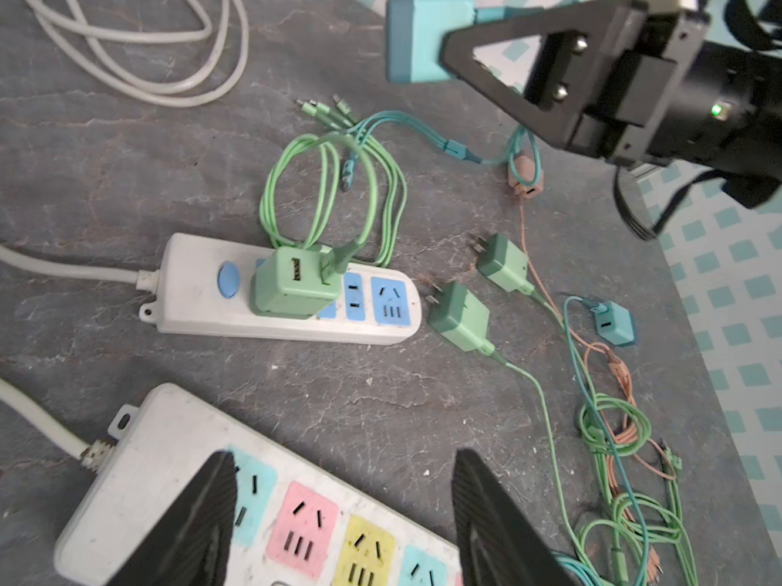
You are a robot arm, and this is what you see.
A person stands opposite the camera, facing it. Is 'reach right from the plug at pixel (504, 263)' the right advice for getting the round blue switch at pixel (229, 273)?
yes
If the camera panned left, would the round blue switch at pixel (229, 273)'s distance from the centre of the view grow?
no
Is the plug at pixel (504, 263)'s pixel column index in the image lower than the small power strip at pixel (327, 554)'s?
no
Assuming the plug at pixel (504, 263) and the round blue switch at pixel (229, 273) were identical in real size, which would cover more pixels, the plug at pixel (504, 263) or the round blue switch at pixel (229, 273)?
the round blue switch
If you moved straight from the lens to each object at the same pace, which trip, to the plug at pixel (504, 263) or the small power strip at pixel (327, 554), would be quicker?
the small power strip
